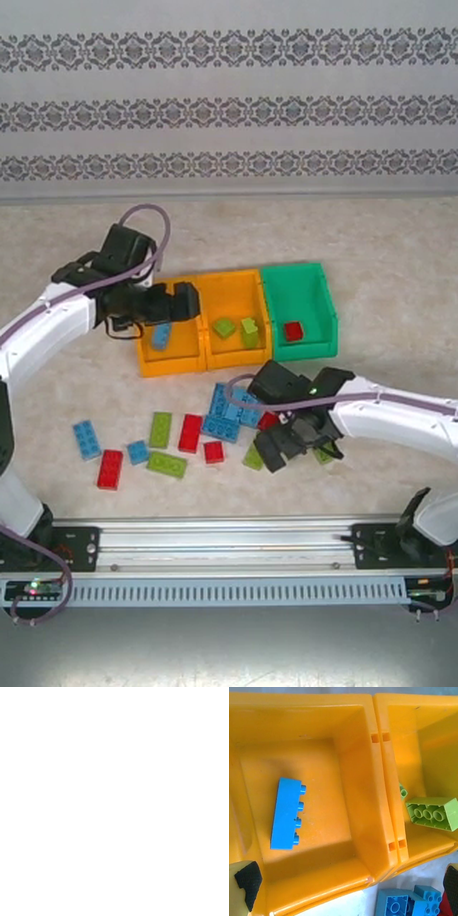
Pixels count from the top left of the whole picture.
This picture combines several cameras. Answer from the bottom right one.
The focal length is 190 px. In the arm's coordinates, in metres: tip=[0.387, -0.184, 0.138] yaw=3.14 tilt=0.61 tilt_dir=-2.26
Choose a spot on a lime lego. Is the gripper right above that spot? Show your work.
Lime lego: at (435, 813)
Spot straight below the gripper: (306, 834)
Gap right in the picture ≈ 0.136 m
Gap up in the picture ≈ 0.024 m
Picture right, in the arm's axes = (cos(yaw), sin(yaw)) = (cos(3.14), sin(3.14)) = (-1.000, 0.002)
Picture up, in the arm's axes = (-sin(yaw), cos(yaw)) = (-0.002, -1.000)
Move = gap right × picture right + gap up × picture up = 0.136 × (-1.000, 0.002) + 0.024 × (-0.002, -1.000) = (-0.136, -0.024) m
Goal = tip + move = (0.387, -0.184) + (-0.136, -0.024) = (0.251, -0.208) m
Distance to move = √((-0.136)² + (-0.024)²) = 0.138 m
Lined up (within 0.02 m)? 0.138 ≥ 0.02, so no
